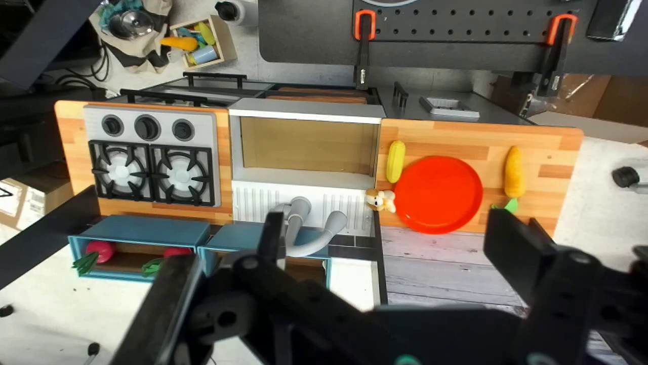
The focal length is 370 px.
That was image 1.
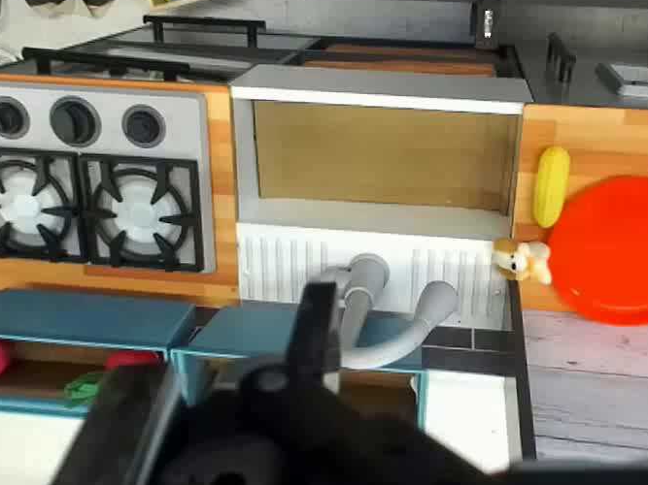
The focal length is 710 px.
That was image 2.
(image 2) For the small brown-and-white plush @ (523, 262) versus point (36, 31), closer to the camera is the small brown-and-white plush @ (523, 262).
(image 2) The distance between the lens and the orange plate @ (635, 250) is 75 cm.
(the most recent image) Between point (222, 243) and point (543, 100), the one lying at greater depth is point (222, 243).
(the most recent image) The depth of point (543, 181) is 75 cm.
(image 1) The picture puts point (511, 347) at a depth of 7 cm.
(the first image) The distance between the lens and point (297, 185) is 85 cm.
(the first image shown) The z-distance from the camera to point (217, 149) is 86 cm.
